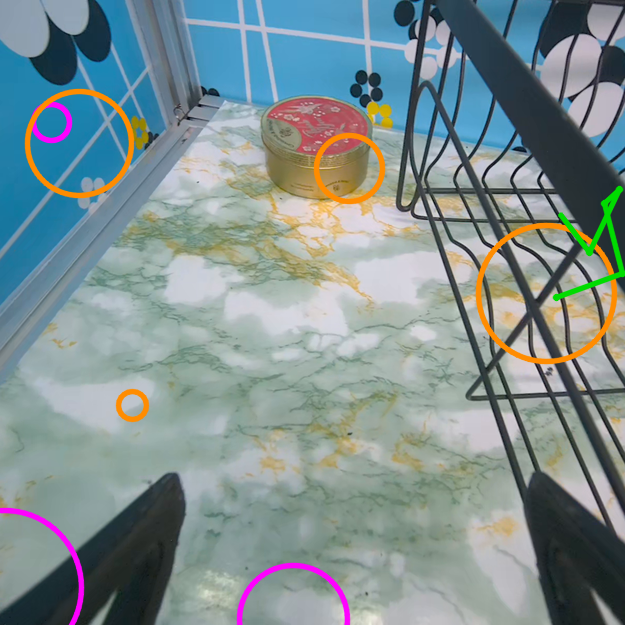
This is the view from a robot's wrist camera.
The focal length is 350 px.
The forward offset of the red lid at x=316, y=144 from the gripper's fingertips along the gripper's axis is 10 in.
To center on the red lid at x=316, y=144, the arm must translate left.
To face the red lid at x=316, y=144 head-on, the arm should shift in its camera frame up.
